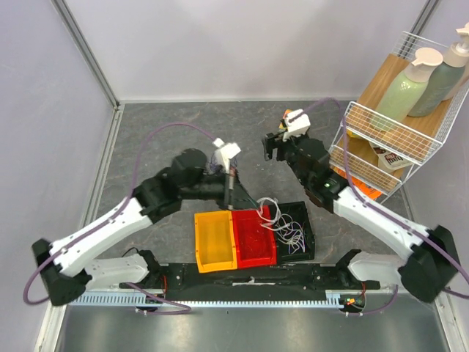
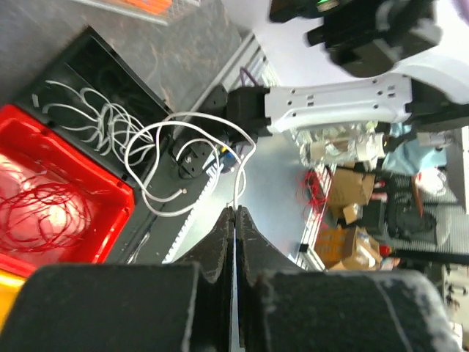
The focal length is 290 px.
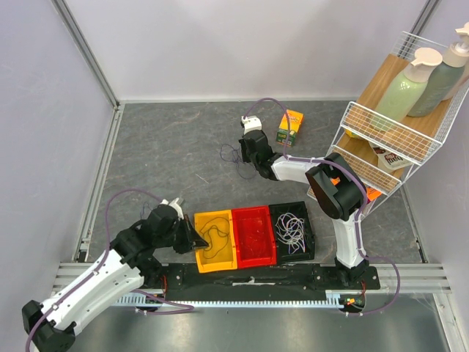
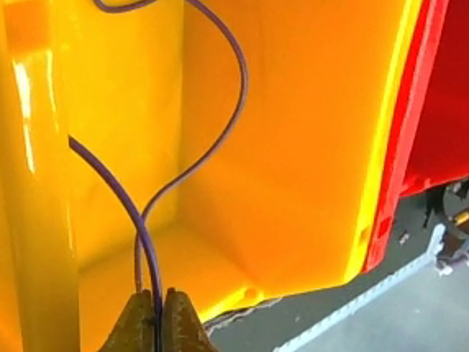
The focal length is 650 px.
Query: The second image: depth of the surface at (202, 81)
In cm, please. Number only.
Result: 54.5
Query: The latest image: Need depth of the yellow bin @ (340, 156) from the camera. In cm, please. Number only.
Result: 19.0
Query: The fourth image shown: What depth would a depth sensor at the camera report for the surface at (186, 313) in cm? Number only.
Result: 12.5
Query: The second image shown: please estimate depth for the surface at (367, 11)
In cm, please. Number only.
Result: 16.2
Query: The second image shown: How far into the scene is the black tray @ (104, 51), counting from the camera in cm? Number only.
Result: 31.8
